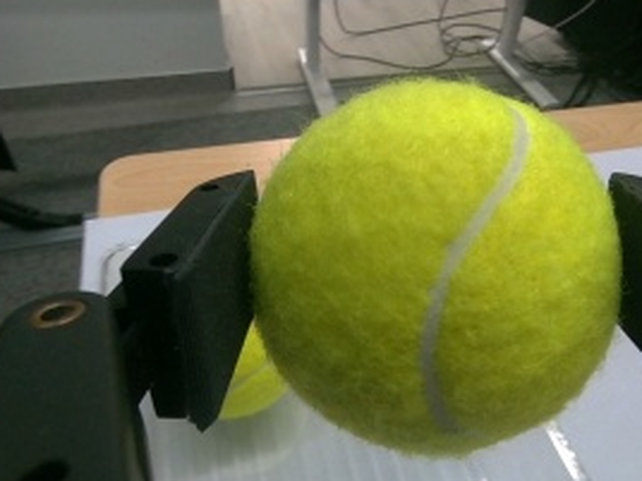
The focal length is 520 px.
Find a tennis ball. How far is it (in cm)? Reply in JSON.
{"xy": [434, 274], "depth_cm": 7.8}
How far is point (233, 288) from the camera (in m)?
0.093
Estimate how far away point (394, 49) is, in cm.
210.8
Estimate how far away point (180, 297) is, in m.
0.075
